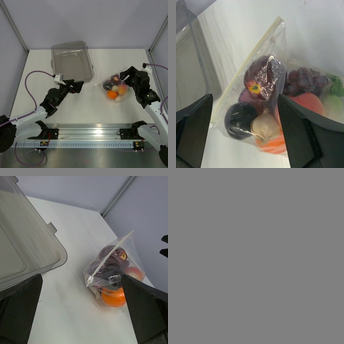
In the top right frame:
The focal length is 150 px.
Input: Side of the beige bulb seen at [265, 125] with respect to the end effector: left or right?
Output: Right.
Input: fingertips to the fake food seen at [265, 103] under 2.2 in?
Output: No.
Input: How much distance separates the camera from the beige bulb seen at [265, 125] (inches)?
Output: 9.2 in.
